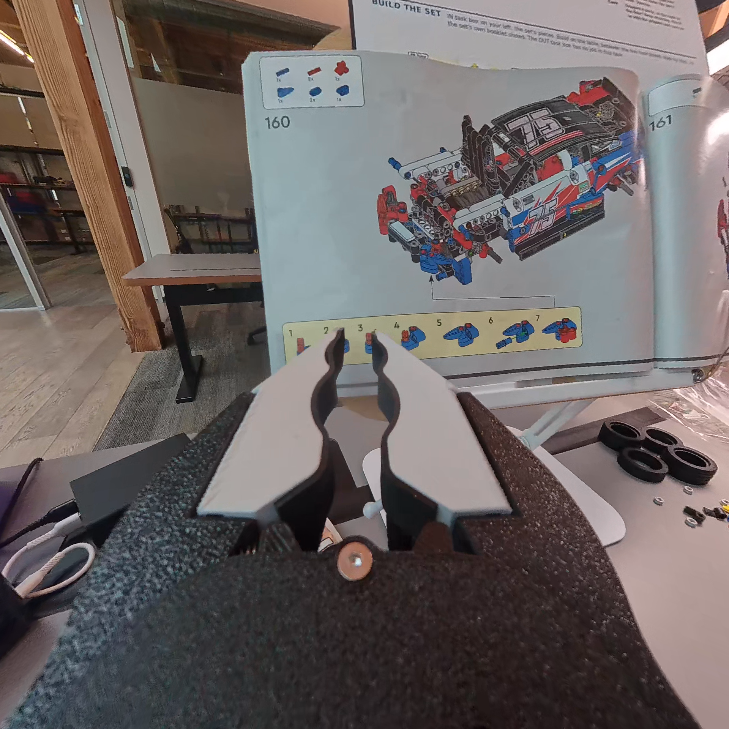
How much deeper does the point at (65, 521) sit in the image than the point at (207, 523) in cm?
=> 19.6 centimetres
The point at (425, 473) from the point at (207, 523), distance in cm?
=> 4.7 centimetres
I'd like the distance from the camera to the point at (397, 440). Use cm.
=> 7.9 centimetres
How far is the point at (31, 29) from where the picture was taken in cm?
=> 139.7 centimetres
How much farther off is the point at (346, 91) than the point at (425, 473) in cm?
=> 9.7 centimetres
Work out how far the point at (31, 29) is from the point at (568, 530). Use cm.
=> 258.1 centimetres
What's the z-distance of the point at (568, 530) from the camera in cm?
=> 6.0 centimetres
